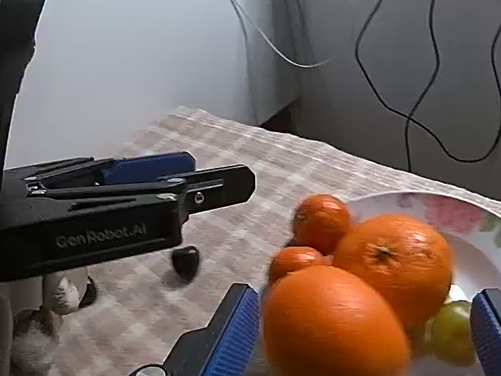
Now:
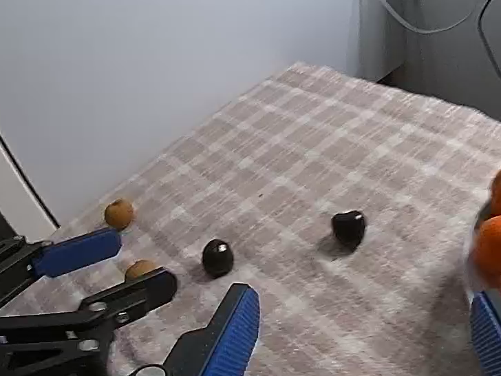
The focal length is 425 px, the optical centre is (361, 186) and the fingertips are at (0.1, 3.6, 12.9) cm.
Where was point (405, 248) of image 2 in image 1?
[232, 279]
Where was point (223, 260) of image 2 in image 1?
[89, 292]
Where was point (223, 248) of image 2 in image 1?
[88, 281]
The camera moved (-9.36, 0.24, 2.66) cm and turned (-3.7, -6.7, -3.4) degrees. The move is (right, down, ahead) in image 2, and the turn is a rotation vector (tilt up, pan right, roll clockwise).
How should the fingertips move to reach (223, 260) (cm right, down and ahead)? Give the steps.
Same point in image 1: (89, 292)
Lens distortion: too large to triangulate
Depth by eye ≈ 28.3 cm
Right of the camera ≈ -9.7 cm
Down from the camera ≈ 5.2 cm
From the fingertips = (right, down, depth) - fingertips = (-9.7, 5.2, 28.3) - (0.1, 3.6, 12.9) = (-9.8, 1.6, 15.4) cm
Between the fingers? no
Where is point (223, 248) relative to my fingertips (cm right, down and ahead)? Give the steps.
Same point in image 1: (88, 281)
Lens distortion: too large to triangulate
Depth by eye ≈ 28.6 cm
Right of the camera ≈ -9.7 cm
Down from the camera ≈ 4.3 cm
From the fingertips = (right, down, depth) - fingertips = (-9.7, 4.3, 28.6) - (0.1, 3.6, 12.9) = (-9.8, 0.7, 15.7) cm
Between the fingers? no
